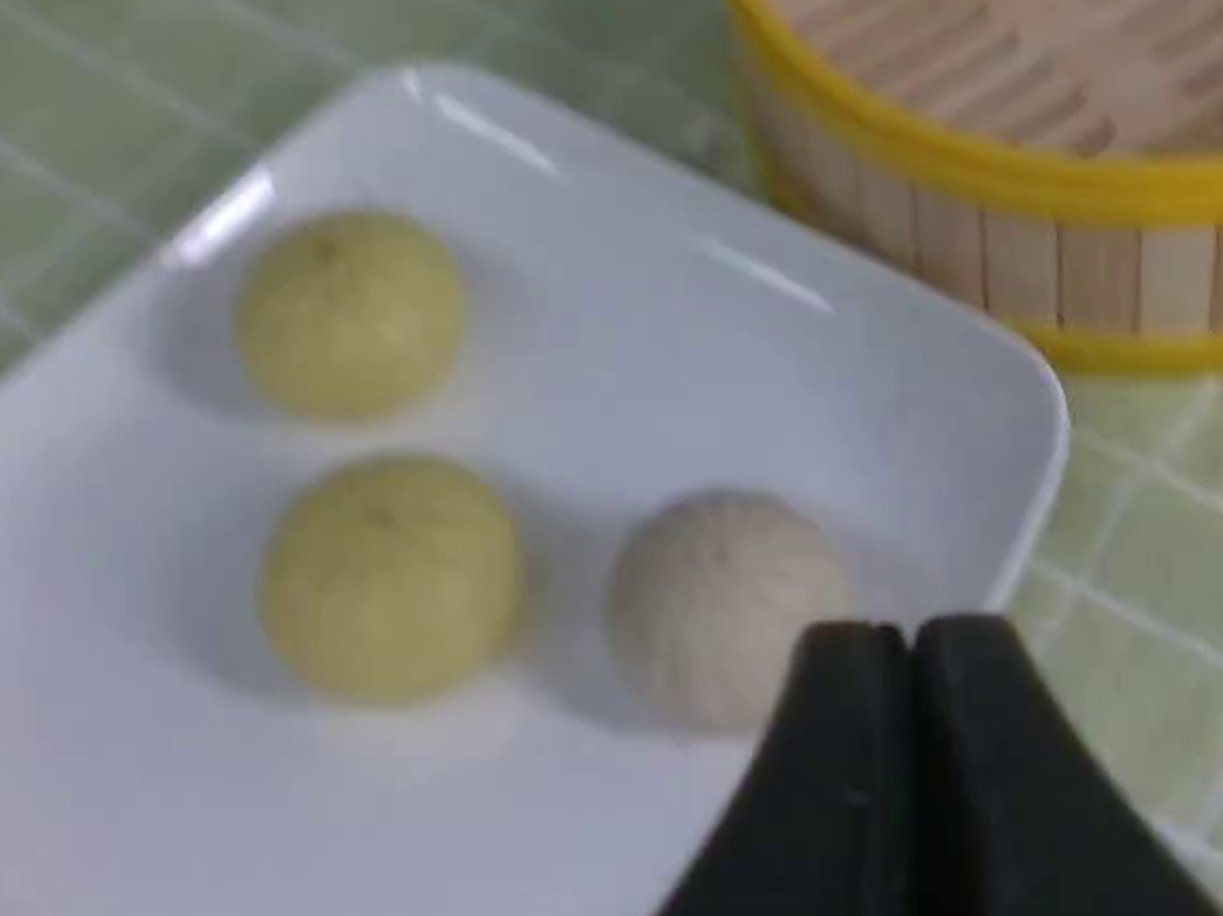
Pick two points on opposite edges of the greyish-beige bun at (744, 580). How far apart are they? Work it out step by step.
Physical span ≈ 5.1 cm
Edges: (641, 693), (804, 515)
Span in the image = √((804 − 641)² + (693 − 515)²) = 241 px
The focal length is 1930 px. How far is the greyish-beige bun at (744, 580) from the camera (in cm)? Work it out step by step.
Distance from the camera = focal length × physical span ÷ span in the image = 1930 × 5.1 ÷ 241 = 40.8 cm
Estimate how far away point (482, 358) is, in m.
0.496
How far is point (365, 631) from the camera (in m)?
0.413
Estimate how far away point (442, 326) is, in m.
0.482
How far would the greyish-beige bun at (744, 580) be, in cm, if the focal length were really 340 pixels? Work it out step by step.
Distance from the camera = focal length × physical span ÷ span in the image = 340 × 5.1 ÷ 241 = 7.2 cm
